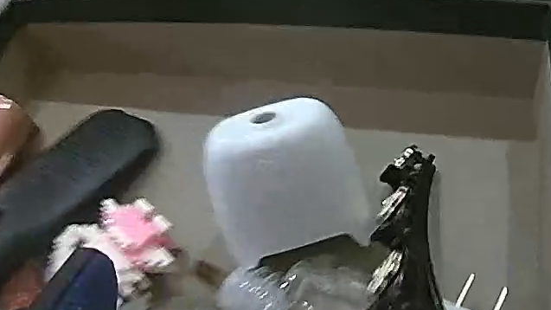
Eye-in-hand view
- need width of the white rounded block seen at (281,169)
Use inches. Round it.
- 2 in
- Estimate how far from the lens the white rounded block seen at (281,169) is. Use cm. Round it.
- 17 cm
